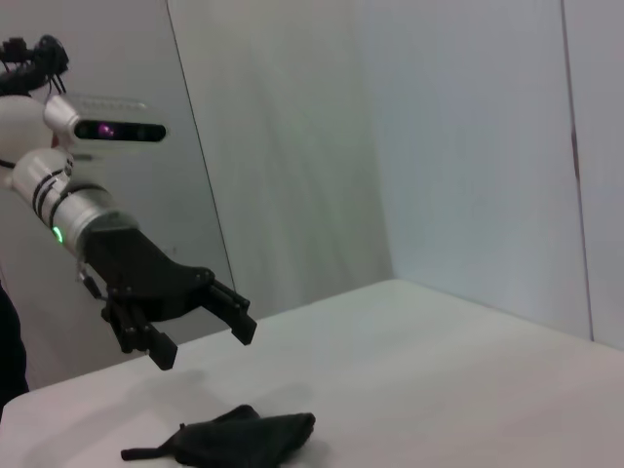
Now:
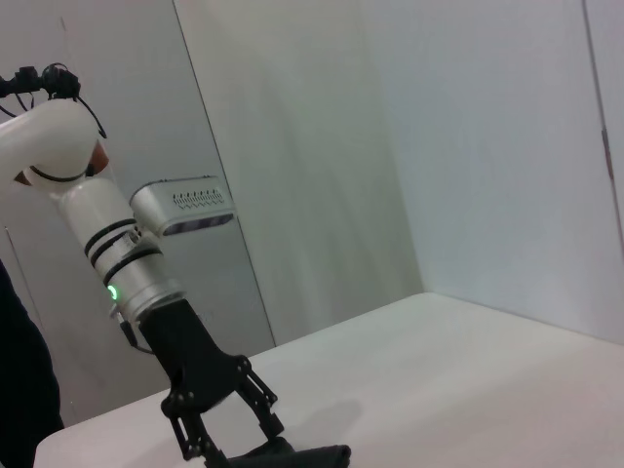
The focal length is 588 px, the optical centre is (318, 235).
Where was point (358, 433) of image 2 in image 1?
[321, 405]
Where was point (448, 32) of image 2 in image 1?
[434, 27]
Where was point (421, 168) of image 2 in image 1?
[399, 158]
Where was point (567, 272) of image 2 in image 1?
[530, 266]
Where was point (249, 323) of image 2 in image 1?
hidden
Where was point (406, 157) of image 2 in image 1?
[384, 147]
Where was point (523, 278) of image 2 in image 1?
[488, 270]
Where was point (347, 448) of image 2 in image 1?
[312, 415]
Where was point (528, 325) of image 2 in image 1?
[490, 314]
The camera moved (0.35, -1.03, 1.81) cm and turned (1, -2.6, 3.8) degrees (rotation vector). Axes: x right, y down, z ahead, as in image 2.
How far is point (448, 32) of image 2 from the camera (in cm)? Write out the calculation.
Same point in image 1: (434, 27)
Lens distortion: small
Without the rotation = (434, 27) rotated by (-1, 2.6, -3.8) degrees = (447, 28)
Parallax in y = 28 - 32 = -4 px, too small to triangulate
Depth by eye ≈ 72.0 cm
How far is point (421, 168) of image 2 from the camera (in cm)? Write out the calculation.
Same point in image 1: (399, 158)
Lens distortion: small
Without the rotation = (399, 158) rotated by (-1, 2.6, -3.8) degrees = (421, 162)
Parallax in y = 162 - 168 = -6 px, too small to triangulate
Depth by eye ≈ 85.4 cm
